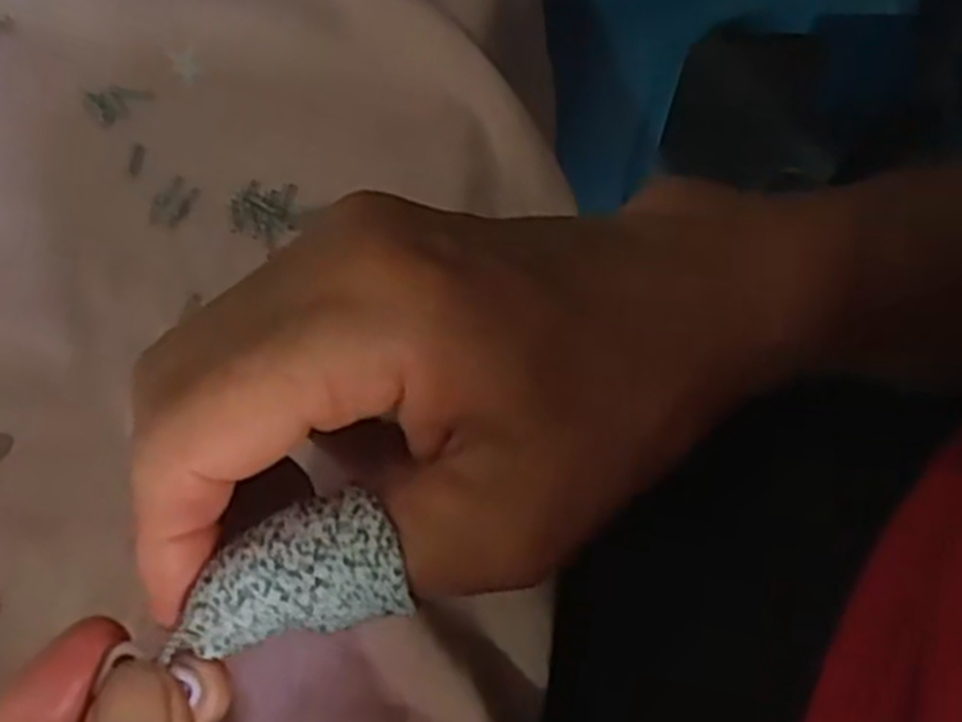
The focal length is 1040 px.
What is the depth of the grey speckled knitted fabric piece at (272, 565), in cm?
18.9
